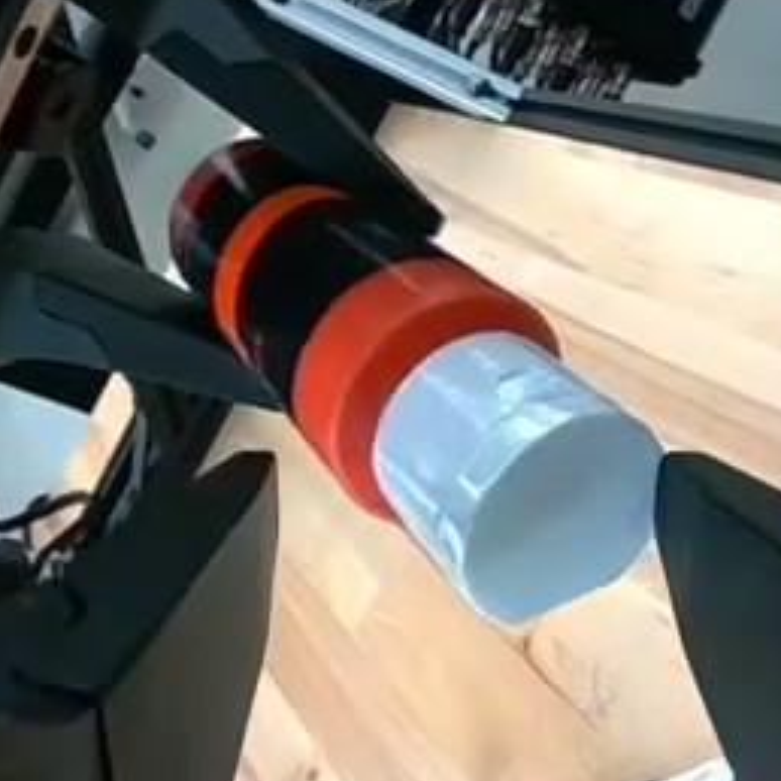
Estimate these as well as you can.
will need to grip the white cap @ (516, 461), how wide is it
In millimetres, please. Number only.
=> 31
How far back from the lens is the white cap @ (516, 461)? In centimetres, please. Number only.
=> 9.3
